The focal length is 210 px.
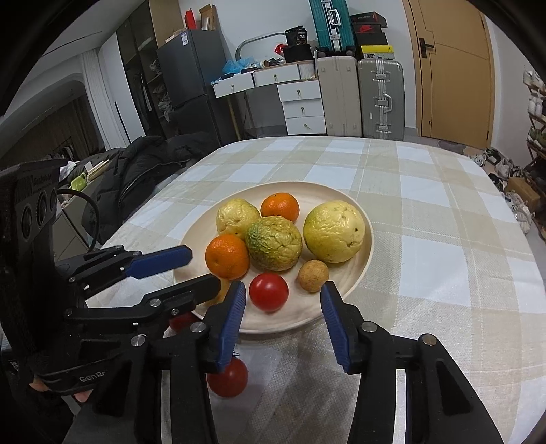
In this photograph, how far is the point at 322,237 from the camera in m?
0.165

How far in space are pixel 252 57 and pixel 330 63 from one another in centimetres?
120.5

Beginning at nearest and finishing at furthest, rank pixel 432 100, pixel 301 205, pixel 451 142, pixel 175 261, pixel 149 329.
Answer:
pixel 149 329
pixel 175 261
pixel 301 205
pixel 432 100
pixel 451 142

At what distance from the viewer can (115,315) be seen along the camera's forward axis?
7.6cm

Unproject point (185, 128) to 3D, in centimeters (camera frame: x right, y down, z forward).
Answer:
(-134.2, -147.8, 237.8)

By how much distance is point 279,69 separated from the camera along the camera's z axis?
4.921 ft

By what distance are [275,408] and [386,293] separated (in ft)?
0.425

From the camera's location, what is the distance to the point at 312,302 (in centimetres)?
16.6

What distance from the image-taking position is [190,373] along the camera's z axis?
5.2cm

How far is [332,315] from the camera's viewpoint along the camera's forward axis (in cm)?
9.2

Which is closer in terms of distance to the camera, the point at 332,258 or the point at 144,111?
the point at 332,258

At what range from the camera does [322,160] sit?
382mm

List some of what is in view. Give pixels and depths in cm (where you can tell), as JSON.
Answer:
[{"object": "cream plate", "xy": [361, 259]}, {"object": "red tomato", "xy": [268, 290], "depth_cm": 14.9}, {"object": "dark coat", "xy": [143, 170], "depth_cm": 61.8}]

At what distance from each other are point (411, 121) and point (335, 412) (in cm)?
290.8

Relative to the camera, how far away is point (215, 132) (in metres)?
2.215

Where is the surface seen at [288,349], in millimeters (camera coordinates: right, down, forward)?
(4, 86, 143)

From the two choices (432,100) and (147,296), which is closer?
(147,296)

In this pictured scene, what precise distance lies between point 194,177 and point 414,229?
433mm
